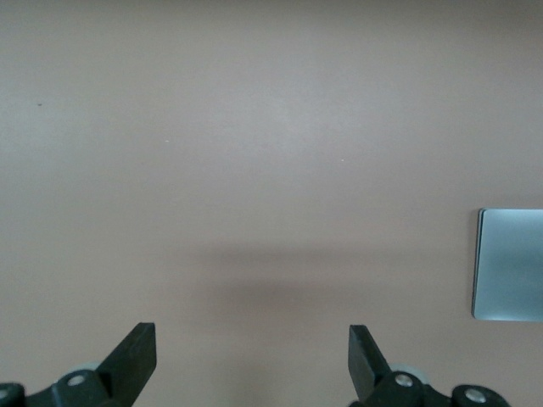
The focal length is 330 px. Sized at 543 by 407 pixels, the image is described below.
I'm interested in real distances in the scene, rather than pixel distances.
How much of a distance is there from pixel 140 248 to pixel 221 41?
41.9cm

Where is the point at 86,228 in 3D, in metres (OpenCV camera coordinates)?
(-0.370, 0.042, 0.645)

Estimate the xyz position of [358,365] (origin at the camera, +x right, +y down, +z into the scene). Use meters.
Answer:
(0.034, 0.064, 0.133)

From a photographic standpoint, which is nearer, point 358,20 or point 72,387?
point 72,387

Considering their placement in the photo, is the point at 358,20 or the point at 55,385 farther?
the point at 358,20

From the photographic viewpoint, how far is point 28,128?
2.070 ft

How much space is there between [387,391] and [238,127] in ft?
1.822

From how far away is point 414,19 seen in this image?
0.568m

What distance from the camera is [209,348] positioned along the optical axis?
0.655 metres

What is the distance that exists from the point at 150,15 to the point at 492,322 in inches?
33.60

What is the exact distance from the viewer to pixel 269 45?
1.927 feet

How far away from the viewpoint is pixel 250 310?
25.24 inches

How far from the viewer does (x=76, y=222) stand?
64.5 cm

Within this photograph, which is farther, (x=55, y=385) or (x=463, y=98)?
(x=463, y=98)

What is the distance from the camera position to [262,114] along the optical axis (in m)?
0.602

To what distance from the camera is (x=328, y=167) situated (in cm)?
60.5

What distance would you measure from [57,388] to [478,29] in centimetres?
72.4
